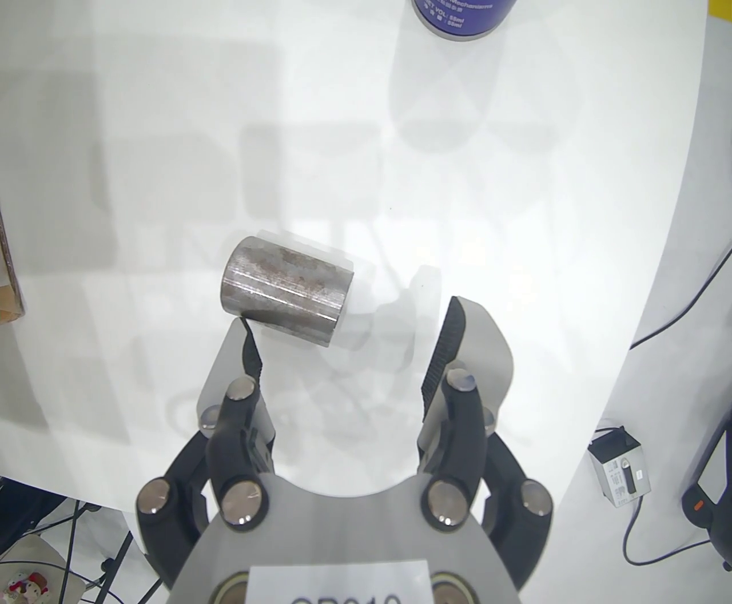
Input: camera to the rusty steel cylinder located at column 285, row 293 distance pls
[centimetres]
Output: 11.7cm
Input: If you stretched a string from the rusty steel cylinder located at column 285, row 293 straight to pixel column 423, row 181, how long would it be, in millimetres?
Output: 81mm
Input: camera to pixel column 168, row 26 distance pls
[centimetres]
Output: 11.4cm
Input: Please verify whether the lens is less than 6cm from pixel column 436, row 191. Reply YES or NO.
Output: NO
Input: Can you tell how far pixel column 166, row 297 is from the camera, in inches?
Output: 6.0in
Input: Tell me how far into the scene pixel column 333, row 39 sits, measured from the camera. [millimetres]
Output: 113mm
